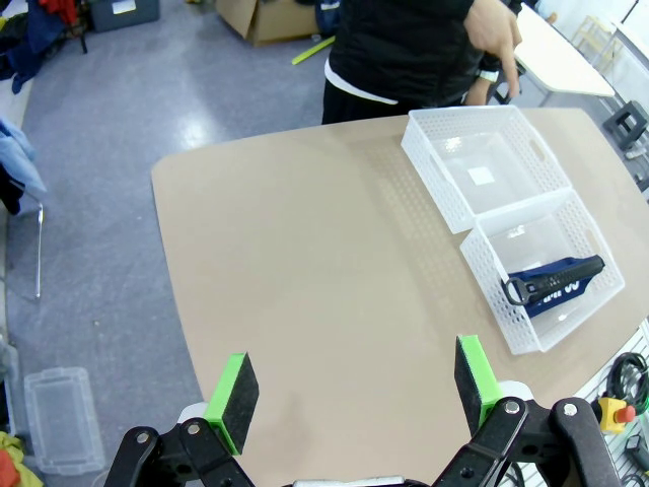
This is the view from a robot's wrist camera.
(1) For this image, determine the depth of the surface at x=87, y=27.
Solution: 194.0 cm
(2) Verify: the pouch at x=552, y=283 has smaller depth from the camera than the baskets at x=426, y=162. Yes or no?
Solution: yes
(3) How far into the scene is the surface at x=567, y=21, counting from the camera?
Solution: 264.7 cm
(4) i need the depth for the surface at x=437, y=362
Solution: 47.4 cm
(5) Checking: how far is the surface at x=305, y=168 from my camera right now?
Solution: 57.0 cm
